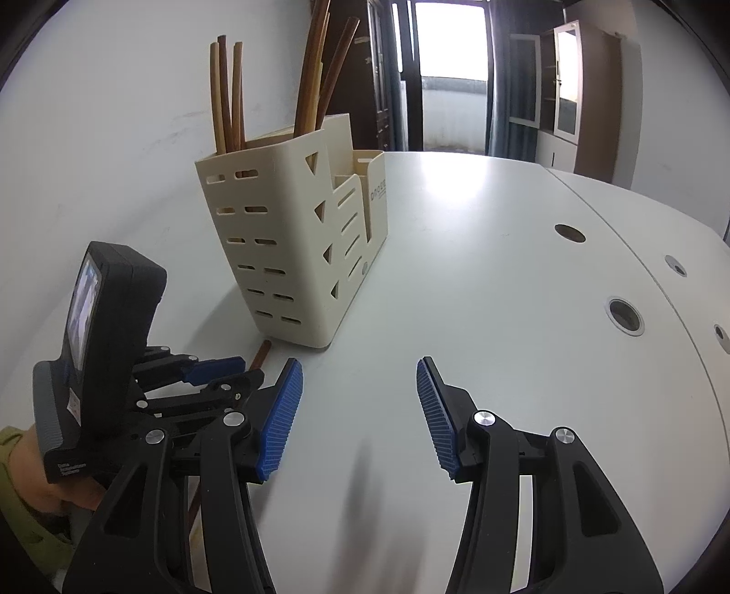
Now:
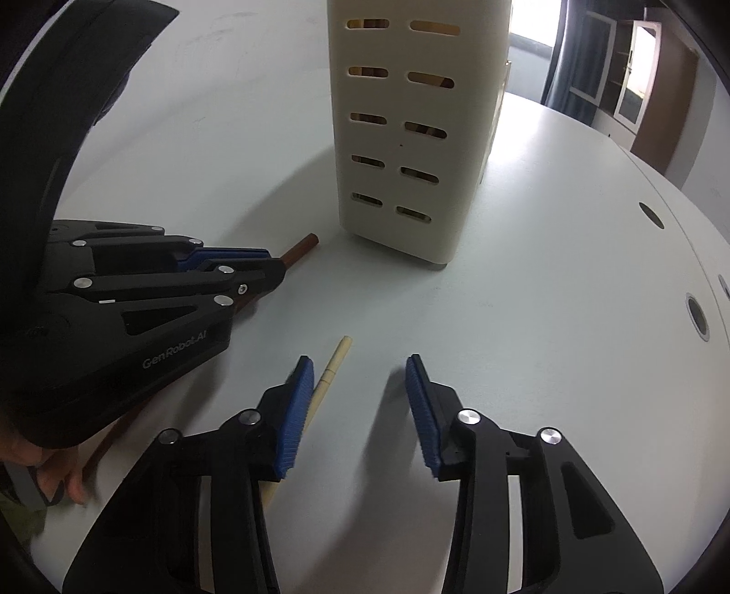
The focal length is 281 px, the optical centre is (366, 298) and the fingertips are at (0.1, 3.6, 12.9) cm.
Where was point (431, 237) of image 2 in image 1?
[307, 332]
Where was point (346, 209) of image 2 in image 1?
[256, 319]
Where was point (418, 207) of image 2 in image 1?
[291, 315]
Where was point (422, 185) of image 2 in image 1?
[287, 302]
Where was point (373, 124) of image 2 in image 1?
[249, 270]
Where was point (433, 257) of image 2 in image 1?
[314, 343]
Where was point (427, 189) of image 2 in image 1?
[290, 304]
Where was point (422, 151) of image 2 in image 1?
[279, 283]
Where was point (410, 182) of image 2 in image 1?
[280, 301]
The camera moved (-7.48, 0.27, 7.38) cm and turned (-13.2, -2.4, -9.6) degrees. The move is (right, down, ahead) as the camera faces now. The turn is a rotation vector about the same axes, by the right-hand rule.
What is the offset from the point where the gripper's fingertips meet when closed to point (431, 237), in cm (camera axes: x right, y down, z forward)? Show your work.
Match in image 1: (307, 332)
Lens distortion: small
With the camera's turn undone = (307, 332) rotated by (13.2, 2.4, 9.6) degrees = (320, 258)
Shift in x = 320 - 431 = -111 px
Pixels from centre = 320 - 366 = -46 px
Depth = (focal length · move right - pixels from centre · move ahead) / shift = (281 · (-7.48) - (-46) · 7.38) / (-111) = (-2101.88 - (-339.48)) / (-111) = -1762.4 / (-111) = 15.9 cm
Right of the camera = (x - centre x) · depth / focal length = (431 - 366) · 15.9 / 281 = 3.7 cm
Down from the camera = (y - centre y) · depth / focal length = (237 - 298) · 15.9 / 281 = -3.5 cm
Offset = (right, down, depth) - fingertips = (3.7, -3.5, 15.9) - (0.1, 3.6, 12.9) = (3.6, -7.1, 3.0) cm
Is that point where the fingertips would close? no
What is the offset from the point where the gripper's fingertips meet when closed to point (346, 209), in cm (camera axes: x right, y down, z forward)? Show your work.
Match in image 1: (256, 319)
Lens distortion: too large to triangulate
Estimated depth ≈ 16.8 cm
Right of the camera ≈ -1.2 cm
Down from the camera ≈ -5.5 cm
Offset = (right, down, depth) - fingertips = (-1.2, -5.5, 16.8) - (0.1, 3.6, 12.9) = (-1.3, -9.1, 3.9) cm
Is that point where the fingertips would close? no
